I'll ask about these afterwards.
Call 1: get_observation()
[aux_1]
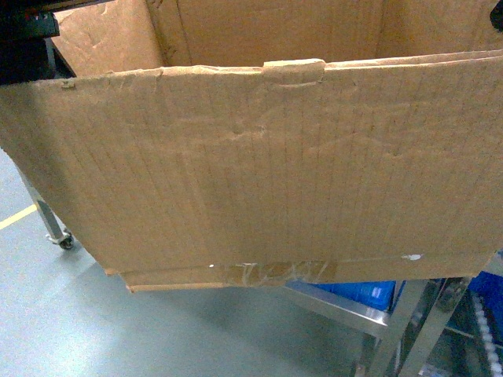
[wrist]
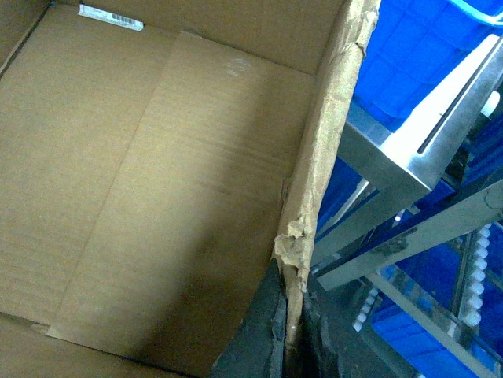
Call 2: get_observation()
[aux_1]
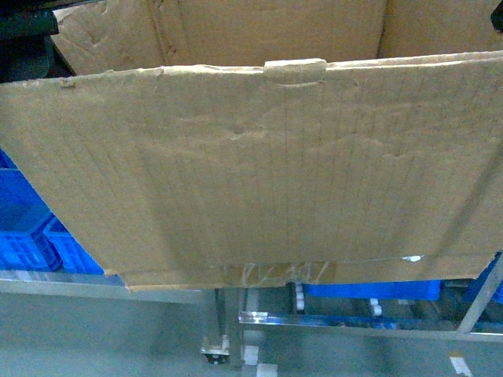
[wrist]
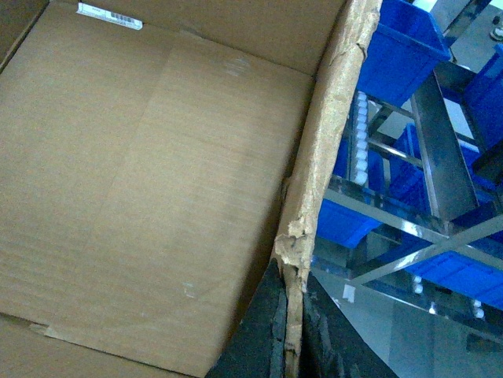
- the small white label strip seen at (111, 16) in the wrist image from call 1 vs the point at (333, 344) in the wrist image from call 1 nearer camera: point at (333, 344) in the wrist image from call 1
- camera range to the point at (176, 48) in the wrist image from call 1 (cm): 31.7
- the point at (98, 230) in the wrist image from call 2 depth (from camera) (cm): 25.1
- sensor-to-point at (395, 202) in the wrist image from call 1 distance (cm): 44.0
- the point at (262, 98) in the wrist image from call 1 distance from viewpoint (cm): 31.0
